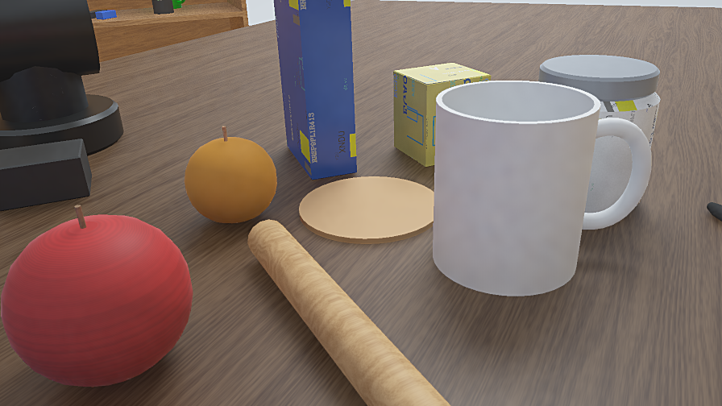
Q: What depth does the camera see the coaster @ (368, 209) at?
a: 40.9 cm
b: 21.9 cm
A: a: 40.9 cm
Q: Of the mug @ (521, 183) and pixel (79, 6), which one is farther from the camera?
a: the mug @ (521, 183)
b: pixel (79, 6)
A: b: pixel (79, 6)
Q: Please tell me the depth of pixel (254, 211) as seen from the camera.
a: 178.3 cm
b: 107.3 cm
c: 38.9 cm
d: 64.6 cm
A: c: 38.9 cm
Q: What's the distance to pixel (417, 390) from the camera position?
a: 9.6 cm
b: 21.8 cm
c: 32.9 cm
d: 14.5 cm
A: b: 21.8 cm
